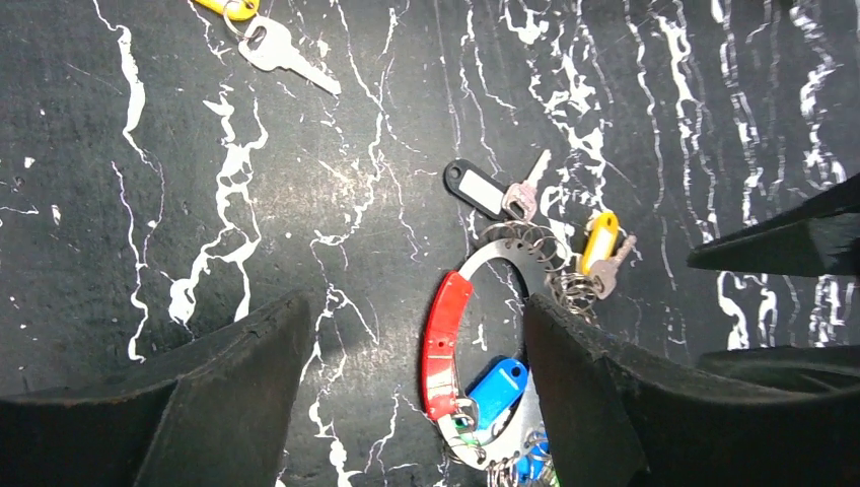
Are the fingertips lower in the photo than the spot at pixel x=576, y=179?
Yes
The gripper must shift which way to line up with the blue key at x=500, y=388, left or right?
Right
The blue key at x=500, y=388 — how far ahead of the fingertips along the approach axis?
0.018 meters
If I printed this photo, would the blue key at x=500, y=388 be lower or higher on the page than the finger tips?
Lower
